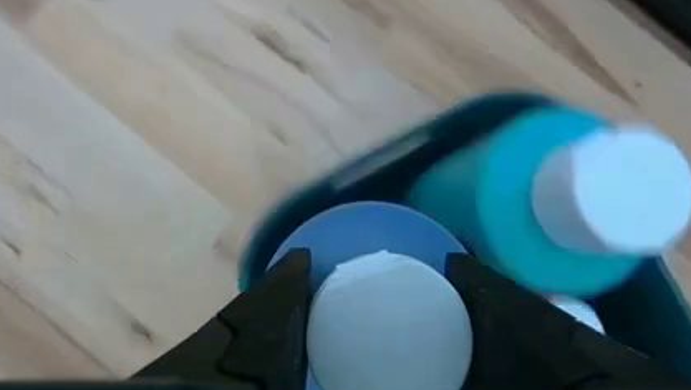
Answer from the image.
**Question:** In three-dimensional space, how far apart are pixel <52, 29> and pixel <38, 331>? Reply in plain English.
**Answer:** The distance from pixel <52, 29> to pixel <38, 331> is 15.3 cm.

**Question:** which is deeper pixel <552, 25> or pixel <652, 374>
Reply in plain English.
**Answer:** Seen from the camera, of pixel <552, 25> and pixel <652, 374> the further one is pixel <552, 25>.

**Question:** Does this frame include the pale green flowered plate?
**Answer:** Nope

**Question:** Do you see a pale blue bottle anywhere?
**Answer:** Yep

